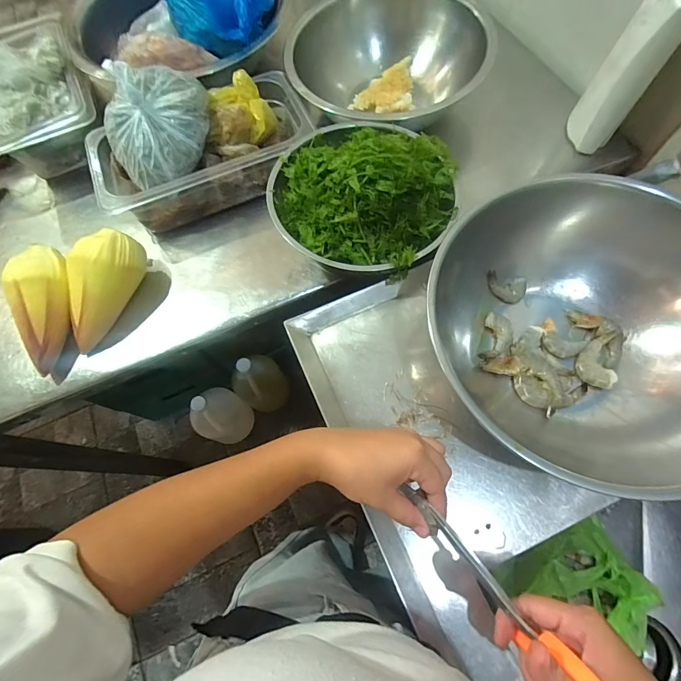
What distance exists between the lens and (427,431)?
1.350 feet

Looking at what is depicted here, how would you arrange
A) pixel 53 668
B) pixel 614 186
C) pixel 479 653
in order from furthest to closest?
pixel 614 186 > pixel 479 653 > pixel 53 668

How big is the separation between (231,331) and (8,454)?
1.481ft

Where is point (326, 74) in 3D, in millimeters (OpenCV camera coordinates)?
(-23, -446, 624)

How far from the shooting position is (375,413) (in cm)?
42.4

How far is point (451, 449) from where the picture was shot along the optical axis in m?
0.41

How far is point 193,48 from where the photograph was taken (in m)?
0.62

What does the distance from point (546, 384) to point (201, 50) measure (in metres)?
0.74

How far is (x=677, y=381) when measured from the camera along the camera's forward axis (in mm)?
355

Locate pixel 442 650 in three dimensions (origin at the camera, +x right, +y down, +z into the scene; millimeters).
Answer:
(93, 282, 340)

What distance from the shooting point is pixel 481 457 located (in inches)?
15.81

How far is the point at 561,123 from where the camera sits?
631 millimetres

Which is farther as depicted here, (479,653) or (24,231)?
(24,231)

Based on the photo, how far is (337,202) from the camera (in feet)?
1.49

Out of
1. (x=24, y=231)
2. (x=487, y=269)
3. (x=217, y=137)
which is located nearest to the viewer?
(x=487, y=269)

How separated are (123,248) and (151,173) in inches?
4.51

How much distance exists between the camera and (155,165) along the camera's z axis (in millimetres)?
527

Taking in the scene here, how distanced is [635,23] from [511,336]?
1.464 feet

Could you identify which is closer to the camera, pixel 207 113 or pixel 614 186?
pixel 614 186

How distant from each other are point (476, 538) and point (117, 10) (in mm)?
1109

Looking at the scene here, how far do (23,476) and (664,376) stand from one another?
5.808 feet

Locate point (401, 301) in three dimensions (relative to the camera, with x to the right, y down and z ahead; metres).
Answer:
(0.077, -0.050, 0.473)

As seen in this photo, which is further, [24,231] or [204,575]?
[204,575]
